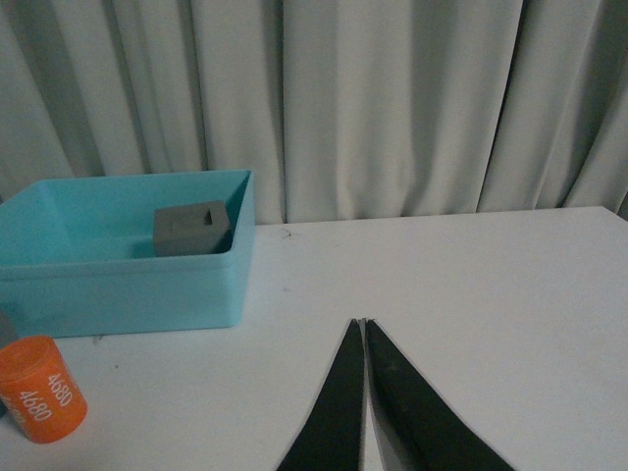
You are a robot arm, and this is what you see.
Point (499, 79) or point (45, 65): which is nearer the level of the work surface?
point (499, 79)
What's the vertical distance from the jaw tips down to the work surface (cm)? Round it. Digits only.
24
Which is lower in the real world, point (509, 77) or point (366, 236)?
point (366, 236)
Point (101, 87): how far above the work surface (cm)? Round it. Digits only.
22
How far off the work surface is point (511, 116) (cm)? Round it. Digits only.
17
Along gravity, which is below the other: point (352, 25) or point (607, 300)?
point (607, 300)
